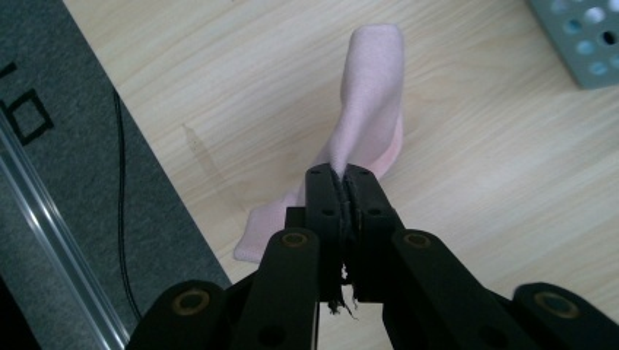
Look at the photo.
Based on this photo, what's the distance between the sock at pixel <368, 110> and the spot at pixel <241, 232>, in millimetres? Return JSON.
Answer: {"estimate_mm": 144}
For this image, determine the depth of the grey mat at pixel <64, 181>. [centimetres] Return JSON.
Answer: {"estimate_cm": 93}
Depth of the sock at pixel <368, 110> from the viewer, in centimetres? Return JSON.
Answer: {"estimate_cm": 13}
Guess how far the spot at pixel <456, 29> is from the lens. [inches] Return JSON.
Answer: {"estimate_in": 9}
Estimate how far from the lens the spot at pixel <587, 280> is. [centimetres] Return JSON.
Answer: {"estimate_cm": 22}
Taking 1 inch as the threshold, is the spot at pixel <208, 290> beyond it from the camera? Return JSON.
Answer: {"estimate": true}
